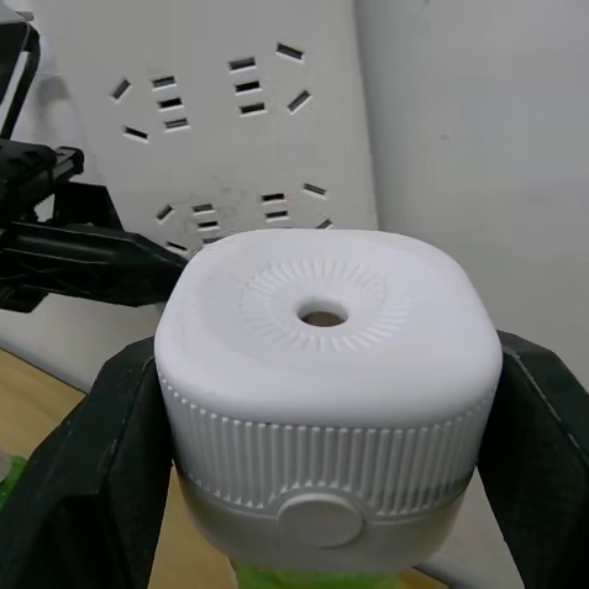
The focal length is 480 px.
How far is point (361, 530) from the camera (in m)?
0.072
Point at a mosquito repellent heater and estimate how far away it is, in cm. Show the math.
Position in the image: (322, 380)
Edge pixels: (163, 396), (491, 404)
Size in pixels = √((491 − 163)² + (404 − 396)²) = 328 px
Real size ≈ 4.9 cm
Distance from the camera = focal length × real size / size in pixels = 480 × 4.9 / 328 = 7.2 cm
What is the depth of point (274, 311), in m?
0.082
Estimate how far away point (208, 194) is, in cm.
15.8
